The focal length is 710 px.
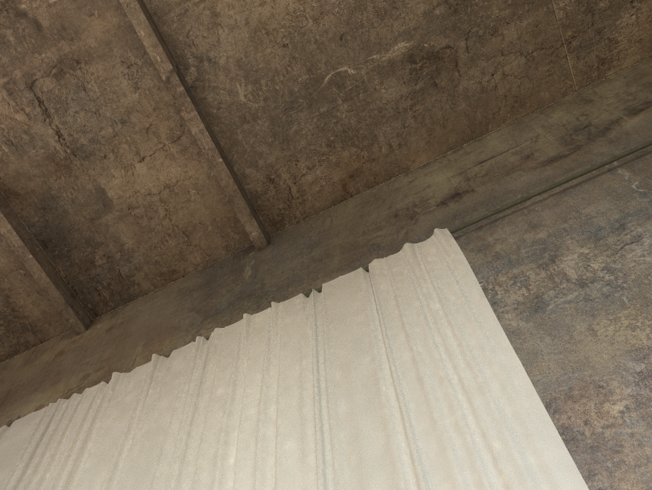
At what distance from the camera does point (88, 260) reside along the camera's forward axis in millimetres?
10801

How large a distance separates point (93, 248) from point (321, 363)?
5.64 metres

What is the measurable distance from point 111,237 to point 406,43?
5006mm

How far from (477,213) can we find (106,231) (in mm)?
5574

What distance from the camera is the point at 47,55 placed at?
9754mm

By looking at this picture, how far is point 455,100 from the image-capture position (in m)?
10.2

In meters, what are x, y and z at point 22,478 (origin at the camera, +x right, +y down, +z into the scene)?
(-3.19, 2.41, 7.02)

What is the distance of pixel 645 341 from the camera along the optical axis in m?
5.00

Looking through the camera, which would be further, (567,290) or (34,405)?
(34,405)

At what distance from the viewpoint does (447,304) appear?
6.30 metres

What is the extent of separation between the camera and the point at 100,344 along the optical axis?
32.8 ft

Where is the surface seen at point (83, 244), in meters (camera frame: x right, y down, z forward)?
(-3.67, -0.01, 10.71)

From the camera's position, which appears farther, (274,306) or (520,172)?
(520,172)

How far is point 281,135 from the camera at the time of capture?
33.6 feet

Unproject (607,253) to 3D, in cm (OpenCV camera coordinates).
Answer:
(241, 8, 624)

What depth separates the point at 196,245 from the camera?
10782 mm

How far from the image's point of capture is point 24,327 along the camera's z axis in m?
11.2

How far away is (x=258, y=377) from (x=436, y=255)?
2197 mm

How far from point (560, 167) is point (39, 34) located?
22.3ft

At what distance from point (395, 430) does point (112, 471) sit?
2.89 metres

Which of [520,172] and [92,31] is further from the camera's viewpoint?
[92,31]

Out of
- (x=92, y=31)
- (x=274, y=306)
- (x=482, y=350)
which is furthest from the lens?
(x=92, y=31)

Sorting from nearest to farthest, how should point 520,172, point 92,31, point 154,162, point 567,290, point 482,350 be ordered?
point 482,350 < point 567,290 < point 520,172 < point 92,31 < point 154,162
